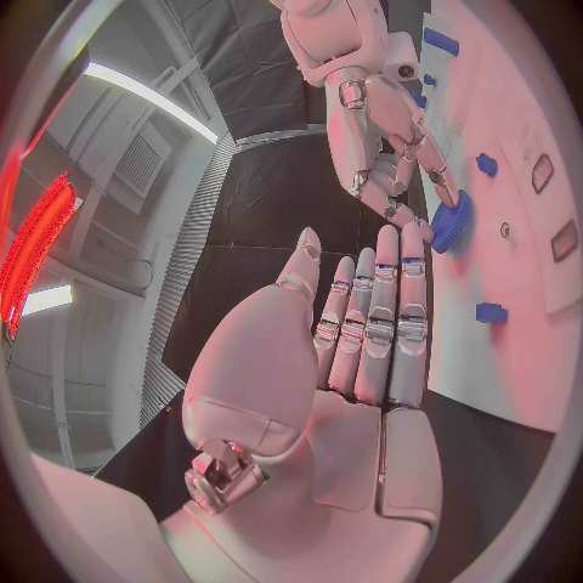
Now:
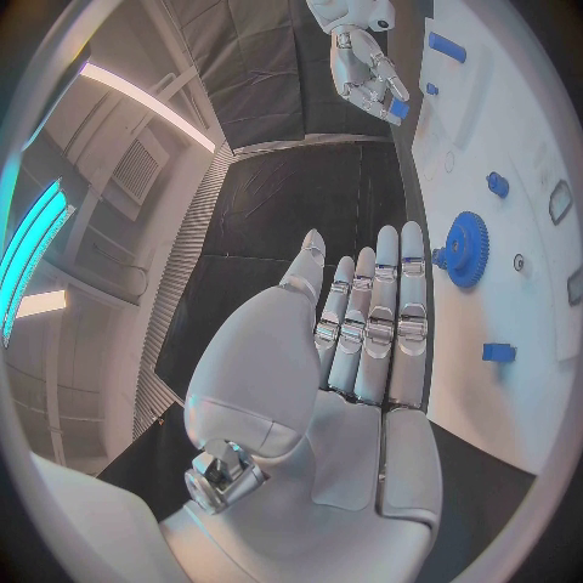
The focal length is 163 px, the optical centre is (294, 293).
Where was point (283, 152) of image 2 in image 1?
[286, 141]
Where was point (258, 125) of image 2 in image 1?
[260, 116]
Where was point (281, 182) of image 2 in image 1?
[284, 172]
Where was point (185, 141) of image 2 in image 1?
[187, 133]
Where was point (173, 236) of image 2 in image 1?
[177, 228]
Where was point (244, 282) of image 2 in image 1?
[249, 270]
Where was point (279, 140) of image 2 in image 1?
[282, 130]
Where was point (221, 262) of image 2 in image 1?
[226, 252]
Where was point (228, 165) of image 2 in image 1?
[231, 156]
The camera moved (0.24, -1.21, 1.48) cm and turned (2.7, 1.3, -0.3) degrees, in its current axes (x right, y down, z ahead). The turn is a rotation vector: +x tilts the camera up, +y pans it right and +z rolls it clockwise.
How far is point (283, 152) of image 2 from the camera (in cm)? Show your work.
Match in image 1: (286, 141)
Lens distortion: too large to triangulate
Estimated depth ≈ 103.5 cm
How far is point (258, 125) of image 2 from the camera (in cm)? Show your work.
Match in image 1: (260, 116)
Lens distortion: too large to triangulate
Estimated depth ≈ 96.5 cm
